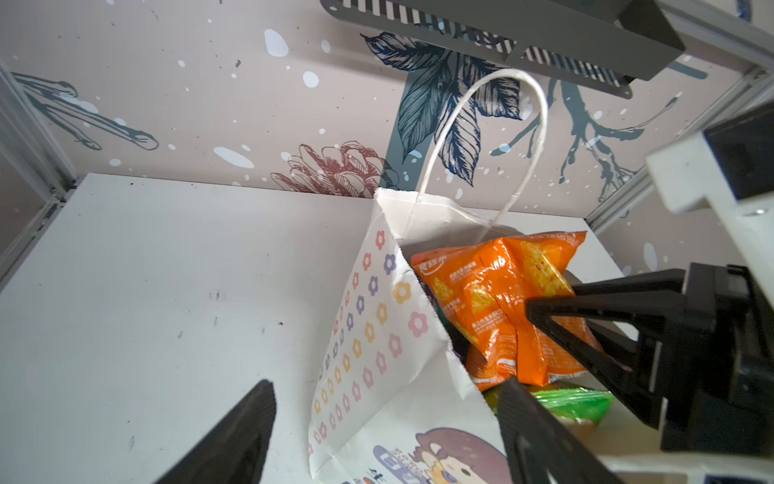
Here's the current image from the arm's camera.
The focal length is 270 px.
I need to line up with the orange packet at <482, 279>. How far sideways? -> Roughly 7.4 centimetres to the right.
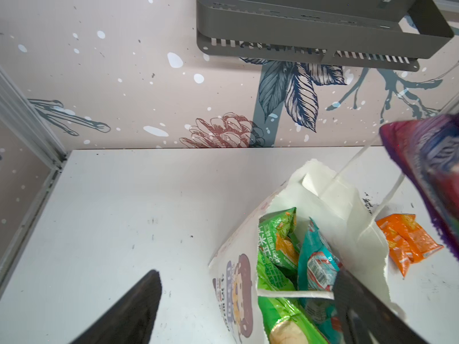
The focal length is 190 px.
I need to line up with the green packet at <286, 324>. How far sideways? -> Roughly 4.5 centimetres to the right.
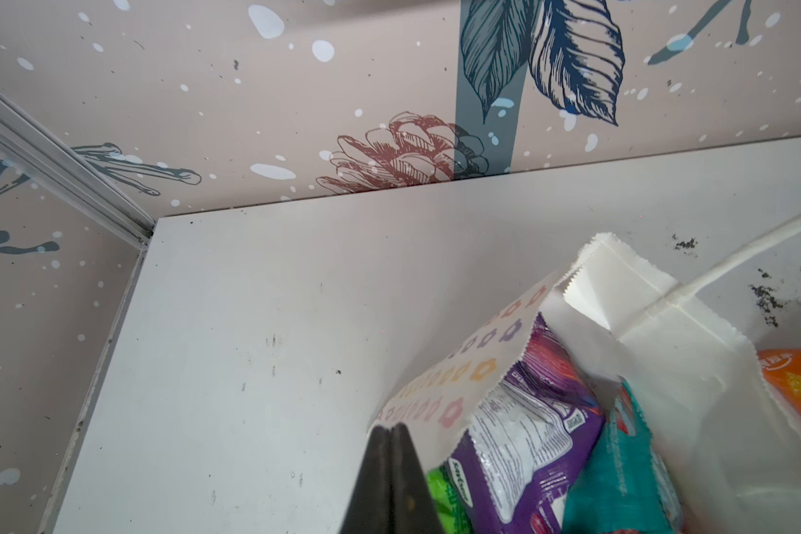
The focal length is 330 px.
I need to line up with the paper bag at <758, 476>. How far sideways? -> Roughly 16.2 centimetres to the right.
